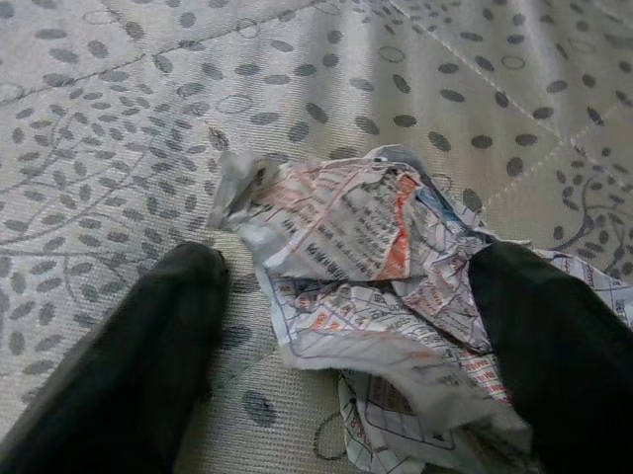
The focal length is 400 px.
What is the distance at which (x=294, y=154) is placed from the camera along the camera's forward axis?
111 mm

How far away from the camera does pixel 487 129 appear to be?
0.128 m

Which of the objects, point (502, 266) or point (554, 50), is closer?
point (502, 266)

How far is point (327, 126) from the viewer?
11.8 cm

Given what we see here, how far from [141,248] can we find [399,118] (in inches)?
3.28

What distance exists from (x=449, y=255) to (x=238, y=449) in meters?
0.066

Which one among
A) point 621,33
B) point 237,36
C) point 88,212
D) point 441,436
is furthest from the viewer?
point 621,33

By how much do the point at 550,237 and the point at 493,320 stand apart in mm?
40

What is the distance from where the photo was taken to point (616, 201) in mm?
122

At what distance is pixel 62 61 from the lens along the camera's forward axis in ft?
0.374

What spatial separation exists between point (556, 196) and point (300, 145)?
0.261ft

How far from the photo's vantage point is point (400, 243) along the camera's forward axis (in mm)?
97

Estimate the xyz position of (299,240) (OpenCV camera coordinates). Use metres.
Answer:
(-0.003, 0.001, 0.088)

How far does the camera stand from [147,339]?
0.062 metres

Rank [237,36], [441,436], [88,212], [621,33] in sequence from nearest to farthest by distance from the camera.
1. [441,436]
2. [88,212]
3. [237,36]
4. [621,33]

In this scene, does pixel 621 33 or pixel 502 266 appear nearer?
pixel 502 266

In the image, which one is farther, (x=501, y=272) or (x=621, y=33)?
(x=621, y=33)

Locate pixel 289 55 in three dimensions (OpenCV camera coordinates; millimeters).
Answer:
(-8, -58, 128)

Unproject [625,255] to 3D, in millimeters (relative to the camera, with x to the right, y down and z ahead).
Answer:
(90, 5, 115)

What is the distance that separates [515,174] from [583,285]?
0.195 ft

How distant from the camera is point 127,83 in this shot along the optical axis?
115 mm

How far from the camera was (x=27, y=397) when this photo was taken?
7.7cm

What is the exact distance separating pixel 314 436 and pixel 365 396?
0.016 metres
